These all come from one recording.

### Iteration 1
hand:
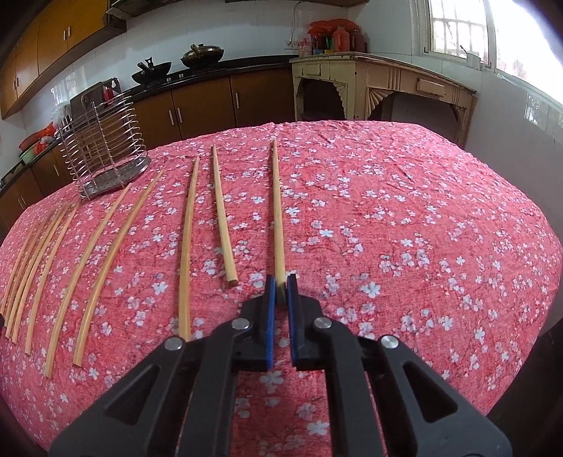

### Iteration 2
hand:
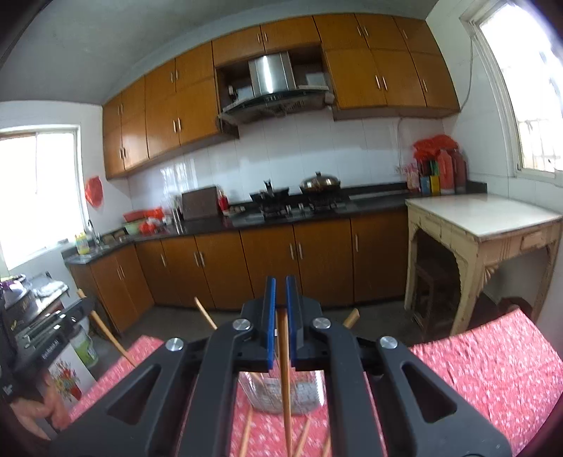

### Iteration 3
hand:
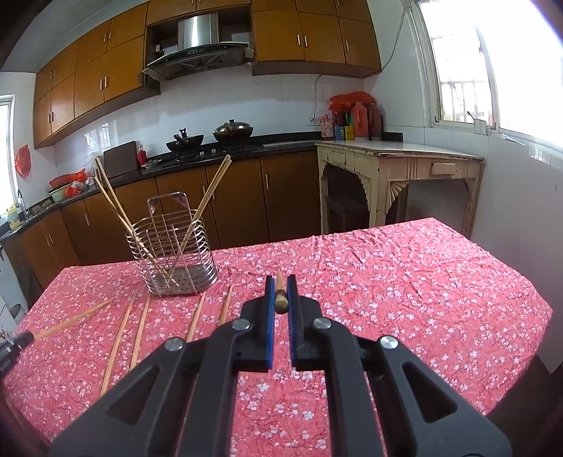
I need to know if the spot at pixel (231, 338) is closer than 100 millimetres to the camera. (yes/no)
Yes
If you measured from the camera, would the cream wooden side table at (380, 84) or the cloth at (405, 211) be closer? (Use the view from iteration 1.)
The cloth
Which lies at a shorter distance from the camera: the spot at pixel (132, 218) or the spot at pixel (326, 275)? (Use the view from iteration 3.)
The spot at pixel (326, 275)
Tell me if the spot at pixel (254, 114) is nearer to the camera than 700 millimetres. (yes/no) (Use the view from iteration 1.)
No
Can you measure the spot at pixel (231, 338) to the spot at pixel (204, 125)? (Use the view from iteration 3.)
Approximately 2021 millimetres
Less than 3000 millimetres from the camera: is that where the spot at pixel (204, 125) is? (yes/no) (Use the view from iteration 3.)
Yes
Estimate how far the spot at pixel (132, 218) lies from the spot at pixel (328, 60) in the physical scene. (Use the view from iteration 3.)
Approximately 1971 millimetres
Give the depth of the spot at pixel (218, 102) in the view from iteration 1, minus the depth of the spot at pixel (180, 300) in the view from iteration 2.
-629 millimetres
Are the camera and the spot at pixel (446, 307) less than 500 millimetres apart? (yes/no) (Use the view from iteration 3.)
Yes
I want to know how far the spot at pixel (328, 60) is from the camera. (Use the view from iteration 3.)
Approximately 1316 millimetres
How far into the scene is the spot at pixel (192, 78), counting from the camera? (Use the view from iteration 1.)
Approximately 1002 millimetres
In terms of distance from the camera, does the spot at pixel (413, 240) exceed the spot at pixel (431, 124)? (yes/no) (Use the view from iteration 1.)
No
